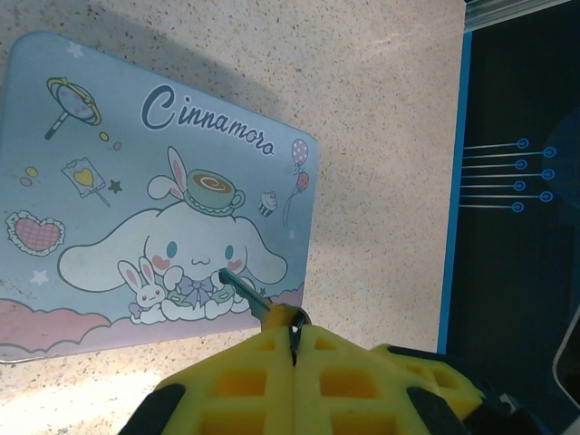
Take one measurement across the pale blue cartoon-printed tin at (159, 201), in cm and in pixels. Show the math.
Real span ~ 12.7 cm
Opposite edges: (159, 76), (159, 340)
Apparent span = 340 - 76 = 264 px
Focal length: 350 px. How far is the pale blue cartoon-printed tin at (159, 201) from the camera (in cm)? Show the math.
Depth = focal length * real span / apparent span = 350 * 12.7 / 264 = 16.8 cm
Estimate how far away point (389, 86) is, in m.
0.455
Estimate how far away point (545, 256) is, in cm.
56.3
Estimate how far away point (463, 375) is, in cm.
14.9
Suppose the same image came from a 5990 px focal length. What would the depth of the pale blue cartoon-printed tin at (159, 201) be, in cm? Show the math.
Depth = focal length * real span / apparent span = 5990 * 12.7 / 264 = 288.2 cm
